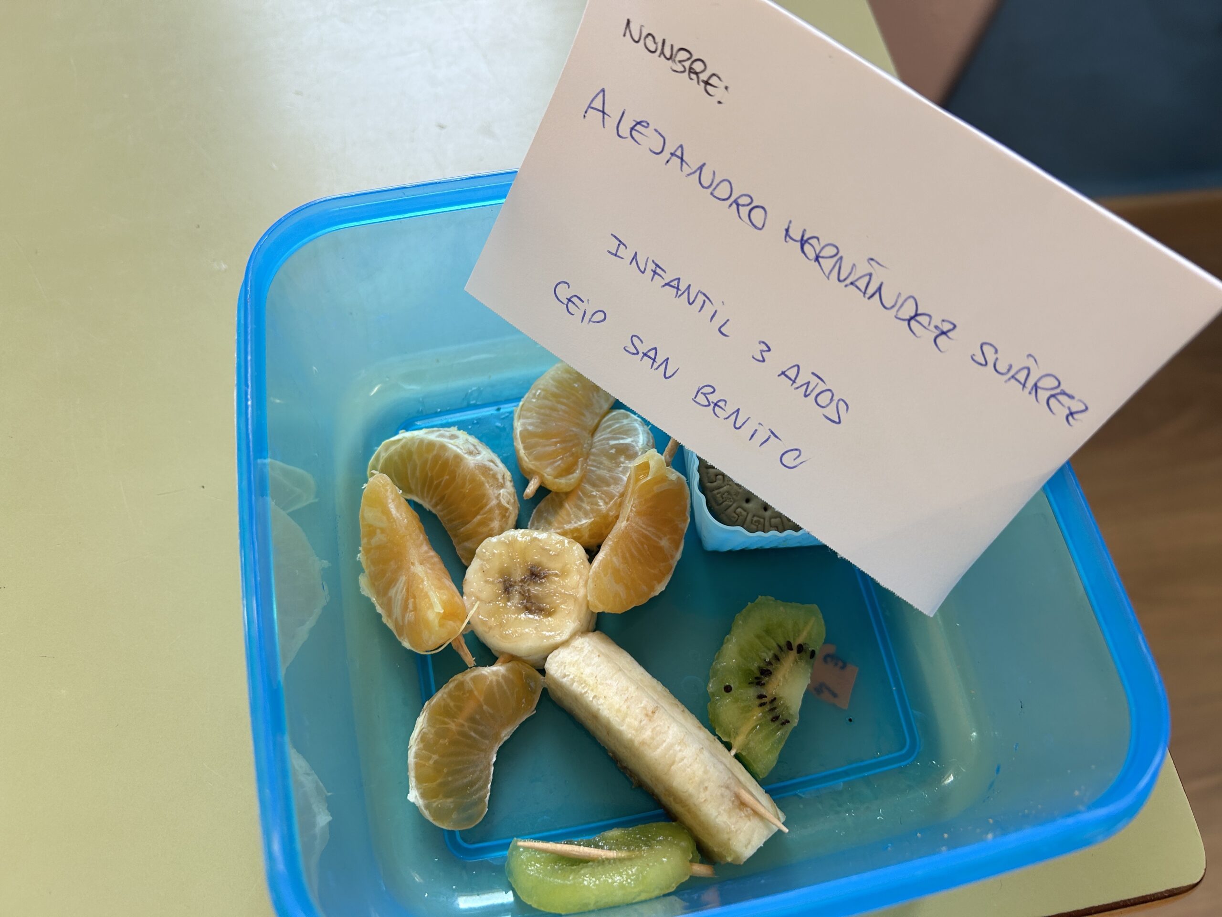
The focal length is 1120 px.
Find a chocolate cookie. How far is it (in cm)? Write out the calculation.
Position in the image: (740, 504)
Endpoints: (697, 467), (798, 531)
Span in pixels = sqrt((798 - 697)**2 + (531 - 467)**2) = 120 px
Actual span ~ 3.5 cm
Depth = focal length * actual span / span in pixels = 1120 * 3.5 / 120 = 32.7 cm
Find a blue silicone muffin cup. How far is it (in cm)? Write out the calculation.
Position in the image: (732, 533)
Endpoints: (683, 472), (821, 543)
Span in pixels = sqrt((821 - 683)**2 + (543 - 472)**2) = 155 px
Actual span ~ 4.5 cm
Depth = focal length * actual span / span in pixels = 1120 * 4.5 / 155 = 32.5 cm
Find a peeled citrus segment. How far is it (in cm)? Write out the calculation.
Position in the image: (406, 571)
Endpoints: (369, 479), (439, 648)
Span in pixels = sqrt((439 - 369)**2 + (648 - 479)**2) = 183 px
Actual span ~ 4.9 cm
Depth = focal length * actual span / span in pixels = 1120 * 4.9 / 183 = 30.0 cm
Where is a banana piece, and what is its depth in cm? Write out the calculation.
Position in the image: (662, 747)
Endpoints: (560, 647), (760, 843)
Span in pixels = sqrt((760 - 560)**2 + (843 - 647)**2) = 280 px
Actual span ~ 7.2 cm
Depth = focal length * actual span / span in pixels = 1120 * 7.2 / 280 = 28.8 cm
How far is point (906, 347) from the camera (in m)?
0.244
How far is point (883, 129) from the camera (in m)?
0.227
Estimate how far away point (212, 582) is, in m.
0.319
